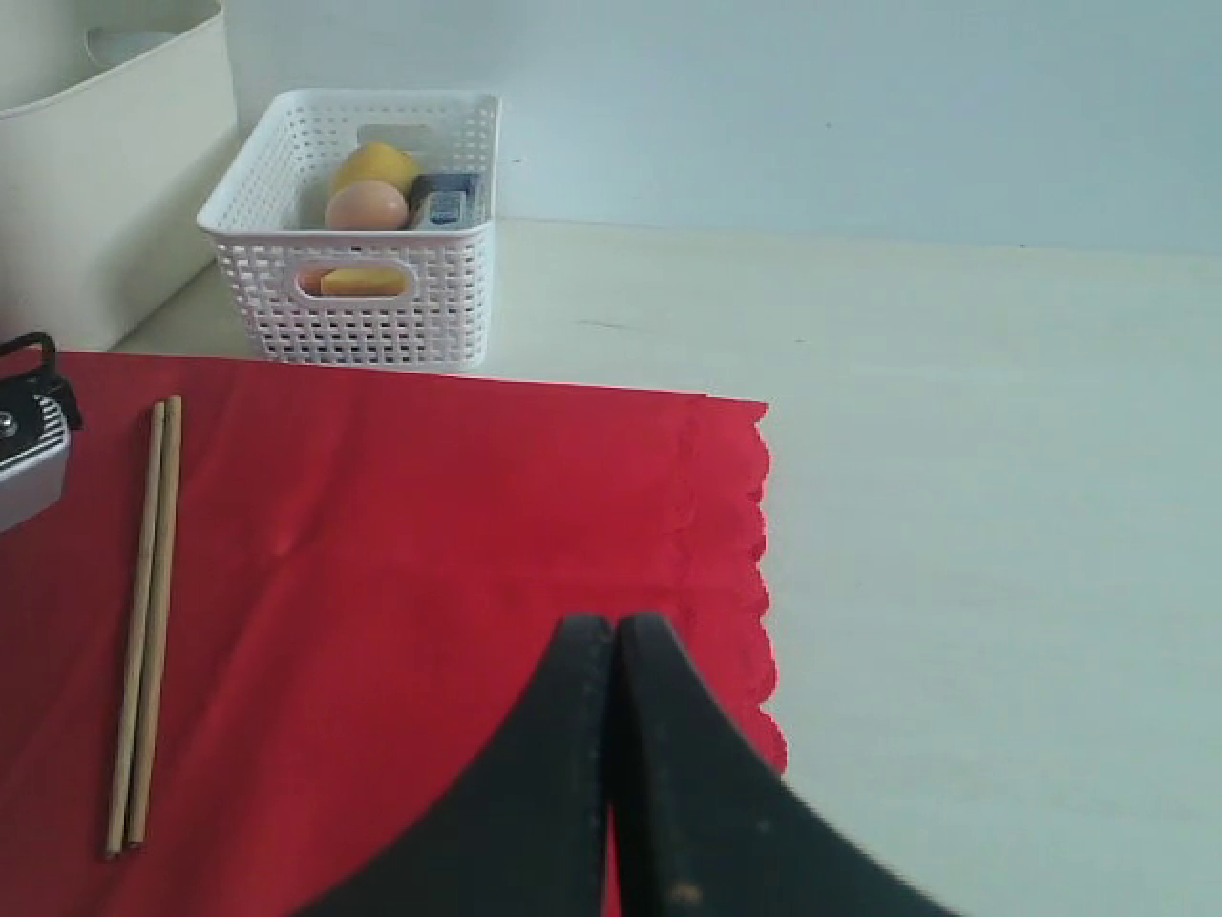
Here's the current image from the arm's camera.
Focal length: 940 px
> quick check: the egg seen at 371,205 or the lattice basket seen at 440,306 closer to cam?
lattice basket
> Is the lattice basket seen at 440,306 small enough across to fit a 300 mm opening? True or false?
true
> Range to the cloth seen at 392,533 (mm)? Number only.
417
